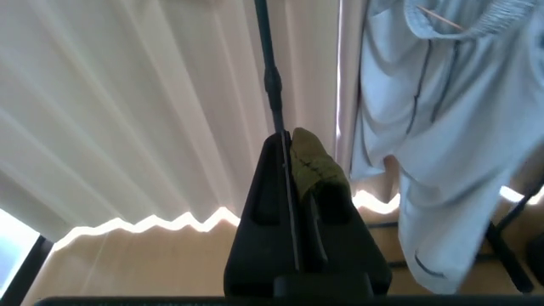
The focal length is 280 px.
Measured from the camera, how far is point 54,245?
133.7 centimetres

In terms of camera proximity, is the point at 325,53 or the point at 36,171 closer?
the point at 325,53

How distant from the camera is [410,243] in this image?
80.8 cm

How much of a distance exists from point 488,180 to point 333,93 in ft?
1.449

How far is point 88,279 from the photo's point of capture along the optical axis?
3.945 feet

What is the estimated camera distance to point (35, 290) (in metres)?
1.204

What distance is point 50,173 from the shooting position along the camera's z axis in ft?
3.282

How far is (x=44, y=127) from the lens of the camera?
84.7cm

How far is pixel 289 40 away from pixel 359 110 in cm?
29.6

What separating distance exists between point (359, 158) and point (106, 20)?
0.806 meters

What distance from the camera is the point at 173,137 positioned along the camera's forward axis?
89.3 centimetres

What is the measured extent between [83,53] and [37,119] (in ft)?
0.973

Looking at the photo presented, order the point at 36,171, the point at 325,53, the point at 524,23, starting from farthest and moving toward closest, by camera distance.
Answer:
the point at 36,171 > the point at 325,53 > the point at 524,23

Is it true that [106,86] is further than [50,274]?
No

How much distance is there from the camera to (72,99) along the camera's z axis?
79.1 centimetres

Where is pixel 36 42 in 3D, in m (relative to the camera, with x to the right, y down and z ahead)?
(-0.563, -0.272, 0.673)

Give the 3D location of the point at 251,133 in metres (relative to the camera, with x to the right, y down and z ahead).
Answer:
(-0.051, -0.065, 0.872)

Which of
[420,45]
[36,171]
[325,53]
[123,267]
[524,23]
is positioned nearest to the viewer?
[524,23]

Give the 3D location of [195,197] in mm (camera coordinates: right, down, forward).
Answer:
(-294, 181, 1141)

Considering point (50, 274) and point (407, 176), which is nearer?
point (407, 176)

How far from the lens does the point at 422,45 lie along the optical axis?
0.525 meters

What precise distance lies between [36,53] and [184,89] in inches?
14.37

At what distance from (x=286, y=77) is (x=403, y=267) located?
81.5 cm
